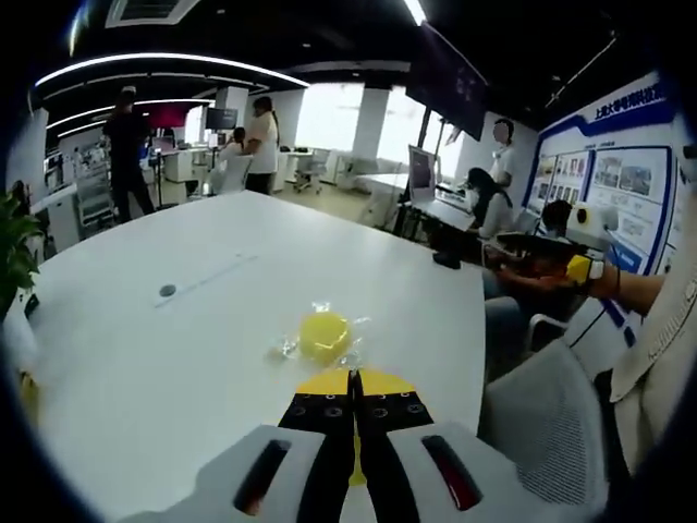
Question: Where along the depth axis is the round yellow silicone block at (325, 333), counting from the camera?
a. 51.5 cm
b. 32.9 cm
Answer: b.

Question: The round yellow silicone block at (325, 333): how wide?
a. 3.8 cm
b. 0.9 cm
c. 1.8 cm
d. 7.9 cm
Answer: d.

